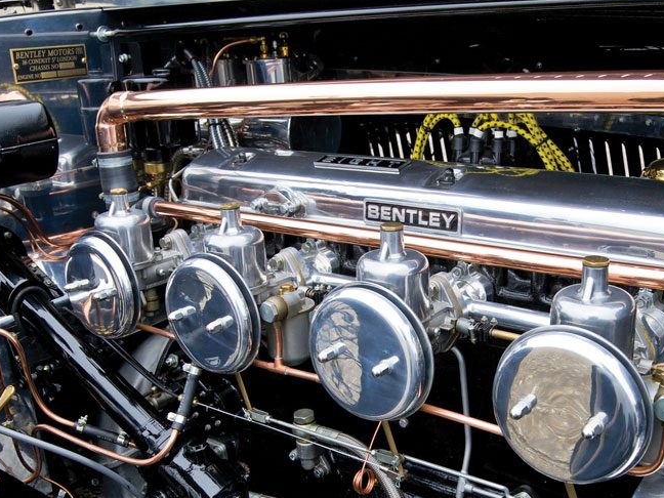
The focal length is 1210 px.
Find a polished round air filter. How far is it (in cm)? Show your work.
Location: (573, 406)
Opposite edges: (507, 347), (635, 462)
Apparent size = √((635 − 507)² + (462 − 347)²) = 172 px
True size ≈ 16.5 cm
Depth = focal length × true size / apparent size = 1210 × 16.5 / 172 = 116.1 cm
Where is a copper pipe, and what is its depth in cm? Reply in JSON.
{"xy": [520, 259], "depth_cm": 128.7}
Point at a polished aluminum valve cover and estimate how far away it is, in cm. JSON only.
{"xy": [513, 207], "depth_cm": 135.4}
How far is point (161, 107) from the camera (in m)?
1.541
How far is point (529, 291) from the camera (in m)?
1.371
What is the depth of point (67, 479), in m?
1.731
